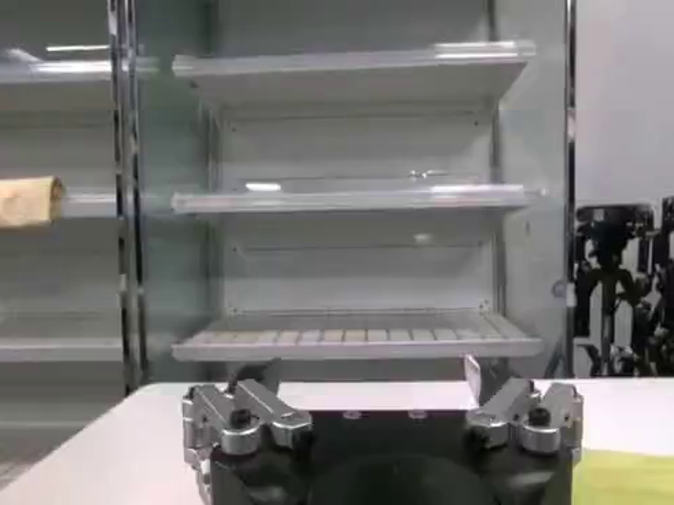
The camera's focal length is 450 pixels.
Quick one: depth of the surface at <438, 88> (feet)? Leave out the unit. 4.3
So how far away from us is the surface at <288, 170> in this picture (feet)? Leave out the unit. 4.9
Give me the range from the camera to the surface at <26, 358>. In feet, please. Leave out the unit. 3.6
More than 1 foot between the camera and the surface at <670, 443>? Yes.
